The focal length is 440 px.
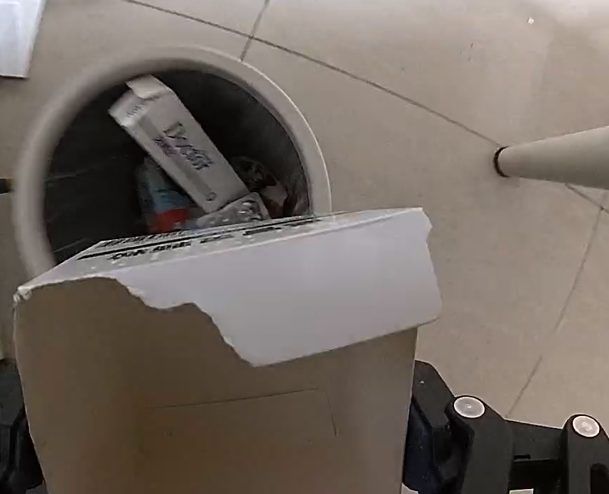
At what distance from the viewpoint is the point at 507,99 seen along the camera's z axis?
564 mm

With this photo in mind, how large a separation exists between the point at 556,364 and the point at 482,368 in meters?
0.146

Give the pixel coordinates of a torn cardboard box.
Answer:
(224, 395)

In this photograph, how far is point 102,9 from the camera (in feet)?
1.735

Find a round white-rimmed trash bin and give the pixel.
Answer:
(31, 176)

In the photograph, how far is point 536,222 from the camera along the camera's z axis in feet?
1.912

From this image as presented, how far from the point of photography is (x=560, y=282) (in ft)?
1.955

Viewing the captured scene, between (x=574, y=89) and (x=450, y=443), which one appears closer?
(x=450, y=443)

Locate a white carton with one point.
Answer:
(181, 147)

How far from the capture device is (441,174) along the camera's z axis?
573mm

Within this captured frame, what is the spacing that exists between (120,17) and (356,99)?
0.360 metres

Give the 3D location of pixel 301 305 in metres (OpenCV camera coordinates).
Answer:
(0.000, 0.010, 0.072)

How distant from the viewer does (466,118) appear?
56.5cm

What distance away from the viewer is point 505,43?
0.553 m

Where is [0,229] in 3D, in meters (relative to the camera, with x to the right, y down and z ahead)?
(-0.474, -0.020, 0.571)

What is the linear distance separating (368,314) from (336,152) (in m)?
0.514

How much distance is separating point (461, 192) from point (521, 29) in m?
0.275

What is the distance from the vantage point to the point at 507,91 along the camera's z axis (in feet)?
1.846

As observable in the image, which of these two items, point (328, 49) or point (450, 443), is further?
point (328, 49)
